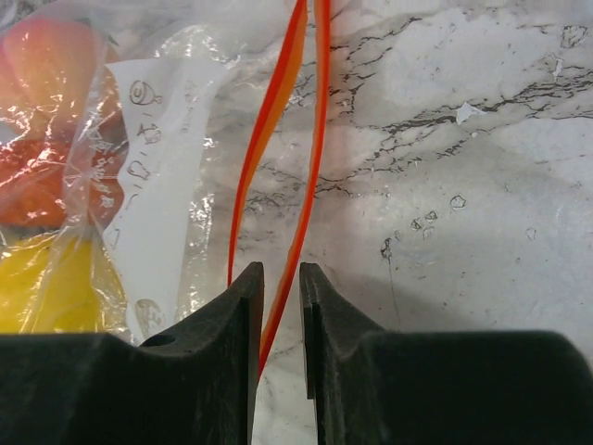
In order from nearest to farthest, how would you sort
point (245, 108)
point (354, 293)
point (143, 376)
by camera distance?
point (143, 376) → point (354, 293) → point (245, 108)

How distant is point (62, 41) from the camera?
0.689 feet

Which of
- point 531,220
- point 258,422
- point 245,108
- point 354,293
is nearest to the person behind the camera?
point 531,220

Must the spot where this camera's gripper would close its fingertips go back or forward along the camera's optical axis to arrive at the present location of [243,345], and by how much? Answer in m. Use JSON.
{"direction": "back", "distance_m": 0.060}

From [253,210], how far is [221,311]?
114 millimetres

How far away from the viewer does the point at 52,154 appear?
210 mm

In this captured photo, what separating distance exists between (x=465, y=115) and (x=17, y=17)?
0.470 metres

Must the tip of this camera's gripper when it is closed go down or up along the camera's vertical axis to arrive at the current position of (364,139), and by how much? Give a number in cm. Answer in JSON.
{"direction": "up", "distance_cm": 5.8}

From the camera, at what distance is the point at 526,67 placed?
0.460ft

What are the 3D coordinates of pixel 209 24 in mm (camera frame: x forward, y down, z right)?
(232, -128, -57)

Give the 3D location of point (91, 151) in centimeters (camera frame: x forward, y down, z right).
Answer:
(21.1, -4.2, -12.1)

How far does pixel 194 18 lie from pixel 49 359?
260mm

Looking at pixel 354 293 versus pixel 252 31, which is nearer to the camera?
pixel 354 293

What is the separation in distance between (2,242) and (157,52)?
15.8 centimetres

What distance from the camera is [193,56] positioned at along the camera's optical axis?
0.237m

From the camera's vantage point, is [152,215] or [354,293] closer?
[354,293]

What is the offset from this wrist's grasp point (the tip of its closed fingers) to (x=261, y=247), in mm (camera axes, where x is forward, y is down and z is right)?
(49, -5, -13)

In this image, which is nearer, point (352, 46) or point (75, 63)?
point (352, 46)

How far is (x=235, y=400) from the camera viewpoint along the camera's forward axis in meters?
0.078

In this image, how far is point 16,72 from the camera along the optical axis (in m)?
0.206

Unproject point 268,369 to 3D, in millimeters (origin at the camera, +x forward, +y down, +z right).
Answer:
(190, 76, -16)

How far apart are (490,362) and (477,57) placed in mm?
153

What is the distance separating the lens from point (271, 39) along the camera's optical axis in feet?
0.675

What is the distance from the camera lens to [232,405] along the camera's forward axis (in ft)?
0.244

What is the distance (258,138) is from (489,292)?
0.138 meters

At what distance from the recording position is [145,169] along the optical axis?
0.688ft

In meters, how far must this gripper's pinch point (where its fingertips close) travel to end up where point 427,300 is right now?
0.063
